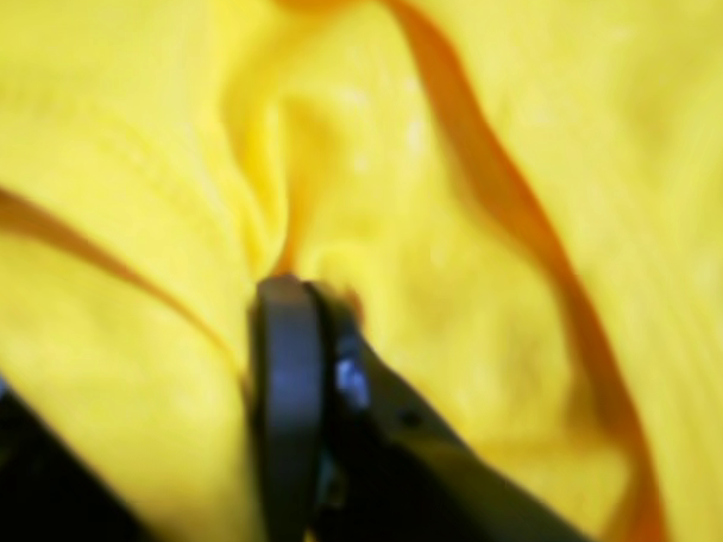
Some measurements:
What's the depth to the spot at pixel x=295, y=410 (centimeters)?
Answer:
9.2 centimeters
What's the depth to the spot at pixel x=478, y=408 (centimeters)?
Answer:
12.6 centimeters
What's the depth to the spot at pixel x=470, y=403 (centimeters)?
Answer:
12.5 centimeters
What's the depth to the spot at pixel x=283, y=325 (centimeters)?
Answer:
9.5 centimeters
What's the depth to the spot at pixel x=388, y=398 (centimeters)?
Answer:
9.4 centimeters
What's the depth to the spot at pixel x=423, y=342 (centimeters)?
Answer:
12.5 centimeters
